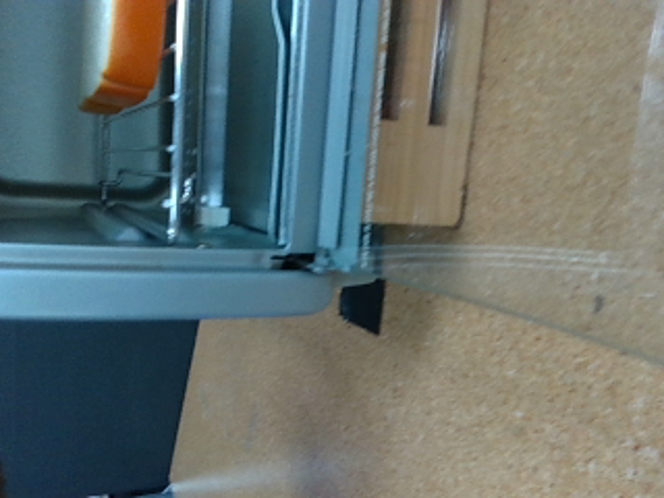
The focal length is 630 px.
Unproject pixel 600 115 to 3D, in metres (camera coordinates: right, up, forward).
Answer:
(0.091, 0.047, 0.226)

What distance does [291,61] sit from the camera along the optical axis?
0.856 feet

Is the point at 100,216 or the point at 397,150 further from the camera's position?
the point at 100,216

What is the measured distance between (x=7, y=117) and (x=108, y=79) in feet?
0.66

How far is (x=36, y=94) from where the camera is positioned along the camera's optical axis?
420 mm

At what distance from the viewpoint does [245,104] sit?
33.1 cm

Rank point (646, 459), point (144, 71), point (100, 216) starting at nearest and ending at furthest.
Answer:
point (646, 459)
point (144, 71)
point (100, 216)

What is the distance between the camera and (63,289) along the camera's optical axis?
0.745ft

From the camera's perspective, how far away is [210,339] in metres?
0.68

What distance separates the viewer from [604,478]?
22.1 centimetres

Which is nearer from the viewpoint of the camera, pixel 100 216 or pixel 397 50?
pixel 397 50

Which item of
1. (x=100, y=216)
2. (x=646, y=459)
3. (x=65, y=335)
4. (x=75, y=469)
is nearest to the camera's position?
(x=646, y=459)

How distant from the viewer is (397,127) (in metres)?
0.27

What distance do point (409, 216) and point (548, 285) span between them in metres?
0.07

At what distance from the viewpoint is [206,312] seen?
24.4 cm

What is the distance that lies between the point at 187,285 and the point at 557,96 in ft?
0.52

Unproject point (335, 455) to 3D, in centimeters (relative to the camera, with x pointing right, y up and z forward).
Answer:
(-0.5, -13.3, 40.8)

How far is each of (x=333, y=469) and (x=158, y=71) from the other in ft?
0.89

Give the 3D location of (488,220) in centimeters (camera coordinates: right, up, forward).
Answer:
(6.4, 1.2, 27.7)

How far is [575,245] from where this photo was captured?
9.22 inches

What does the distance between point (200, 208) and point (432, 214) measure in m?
0.13

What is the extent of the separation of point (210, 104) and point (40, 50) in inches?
5.80

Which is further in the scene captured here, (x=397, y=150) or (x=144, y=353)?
(x=144, y=353)
